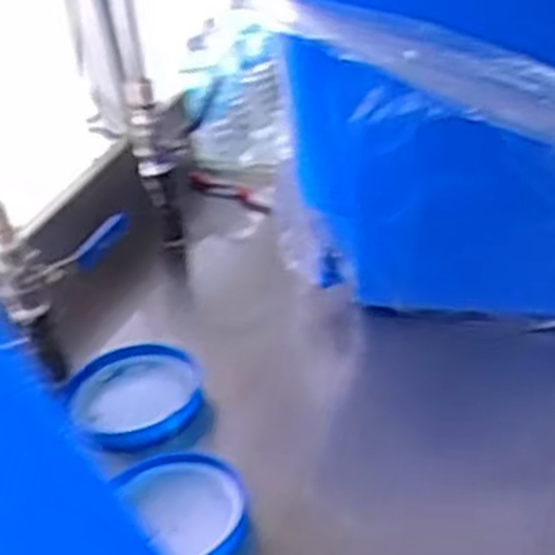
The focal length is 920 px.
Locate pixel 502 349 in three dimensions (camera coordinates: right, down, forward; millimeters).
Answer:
(217, 70, 875)

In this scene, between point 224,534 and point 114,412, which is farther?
point 114,412

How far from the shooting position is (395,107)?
0.76 metres

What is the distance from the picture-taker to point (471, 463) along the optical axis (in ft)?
2.86

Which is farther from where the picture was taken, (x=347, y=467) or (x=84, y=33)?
(x=84, y=33)

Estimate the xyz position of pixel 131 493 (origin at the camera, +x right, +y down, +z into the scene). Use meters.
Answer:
(-0.116, 0.173, 0.743)

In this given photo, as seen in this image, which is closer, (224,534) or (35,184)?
(224,534)

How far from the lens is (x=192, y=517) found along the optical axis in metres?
0.74

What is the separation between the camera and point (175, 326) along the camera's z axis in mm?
1142

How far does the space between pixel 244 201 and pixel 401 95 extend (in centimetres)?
42.4

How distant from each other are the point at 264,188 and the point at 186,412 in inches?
17.15

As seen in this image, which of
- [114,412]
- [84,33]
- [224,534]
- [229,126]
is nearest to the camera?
[224,534]

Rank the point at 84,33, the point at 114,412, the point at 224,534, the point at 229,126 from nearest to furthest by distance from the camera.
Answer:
the point at 224,534, the point at 114,412, the point at 84,33, the point at 229,126

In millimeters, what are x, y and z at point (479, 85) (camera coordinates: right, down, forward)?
(160, -151, 725)

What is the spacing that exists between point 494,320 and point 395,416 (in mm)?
134

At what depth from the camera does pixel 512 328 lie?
874mm

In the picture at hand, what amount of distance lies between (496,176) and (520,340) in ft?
0.59

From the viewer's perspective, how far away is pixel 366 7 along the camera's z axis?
0.72 metres

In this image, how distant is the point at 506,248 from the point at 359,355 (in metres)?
0.18

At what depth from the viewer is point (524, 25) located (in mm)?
749

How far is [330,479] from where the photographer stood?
0.89m

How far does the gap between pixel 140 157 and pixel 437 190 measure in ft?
1.12

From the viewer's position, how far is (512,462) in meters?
0.86
